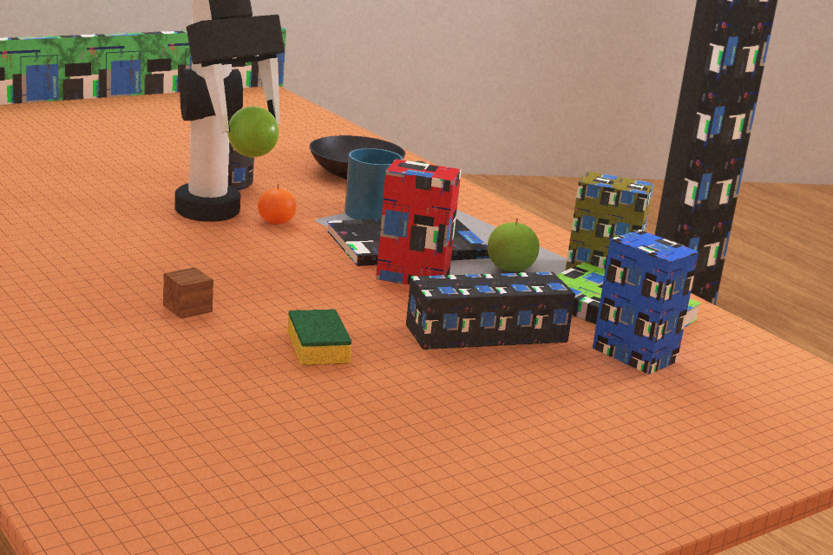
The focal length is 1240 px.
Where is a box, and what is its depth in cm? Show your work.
Location: (488, 310)
Endpoints: (407, 313), (573, 307)
Span in pixels = √((573 - 407)² + (313 - 307)²) = 166 px
True span ≈ 22.6 cm
Depth = focal length × true span / span in pixels = 1240 × 22.6 / 166 = 168.8 cm
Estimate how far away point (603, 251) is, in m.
1.911
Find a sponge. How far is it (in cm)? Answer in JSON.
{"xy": [318, 337], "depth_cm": 156.9}
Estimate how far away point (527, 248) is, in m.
1.890
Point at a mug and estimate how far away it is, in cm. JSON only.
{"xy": [367, 182], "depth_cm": 205.2}
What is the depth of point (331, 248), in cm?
195.0
